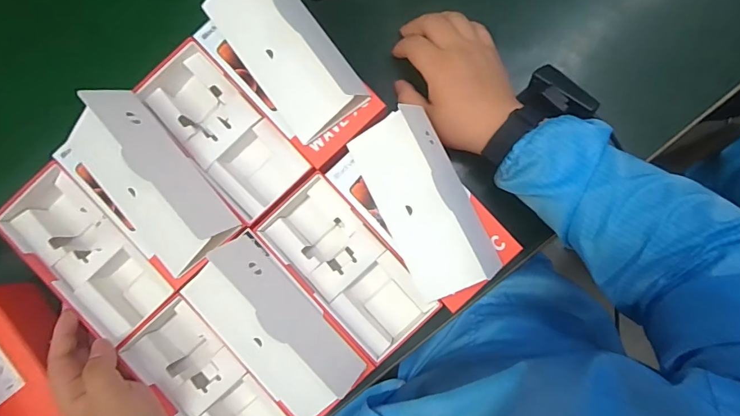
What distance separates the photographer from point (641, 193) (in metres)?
0.346

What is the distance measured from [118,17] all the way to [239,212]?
0.797 metres

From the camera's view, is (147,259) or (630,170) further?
(147,259)

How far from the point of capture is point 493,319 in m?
0.492

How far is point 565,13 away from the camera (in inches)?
20.73

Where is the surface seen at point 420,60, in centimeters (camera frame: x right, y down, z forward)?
(5.0, -14.2, 42.3)

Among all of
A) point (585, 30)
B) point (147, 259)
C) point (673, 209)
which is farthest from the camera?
point (585, 30)

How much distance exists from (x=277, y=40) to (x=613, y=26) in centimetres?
40.8

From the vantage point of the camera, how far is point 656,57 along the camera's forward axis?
1.630ft

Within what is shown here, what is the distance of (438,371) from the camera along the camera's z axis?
43.4 centimetres

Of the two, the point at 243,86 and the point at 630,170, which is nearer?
the point at 630,170

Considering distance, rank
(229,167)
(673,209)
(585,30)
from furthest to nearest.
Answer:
(585,30) > (229,167) > (673,209)

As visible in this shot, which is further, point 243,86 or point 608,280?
point 243,86

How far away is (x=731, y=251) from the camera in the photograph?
11.59 inches

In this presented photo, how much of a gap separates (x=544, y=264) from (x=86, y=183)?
1.767 ft

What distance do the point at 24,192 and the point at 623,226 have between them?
55.5 centimetres

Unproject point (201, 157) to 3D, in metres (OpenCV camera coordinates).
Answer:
(-0.169, -0.049, 0.444)

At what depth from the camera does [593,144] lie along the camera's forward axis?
0.364 metres

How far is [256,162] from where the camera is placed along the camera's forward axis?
0.470 m

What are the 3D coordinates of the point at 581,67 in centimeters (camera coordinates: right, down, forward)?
(25.9, -17.0, 51.9)

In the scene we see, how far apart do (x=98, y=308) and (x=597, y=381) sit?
1.477 feet

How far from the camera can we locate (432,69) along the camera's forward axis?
418 mm

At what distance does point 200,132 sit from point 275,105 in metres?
0.088
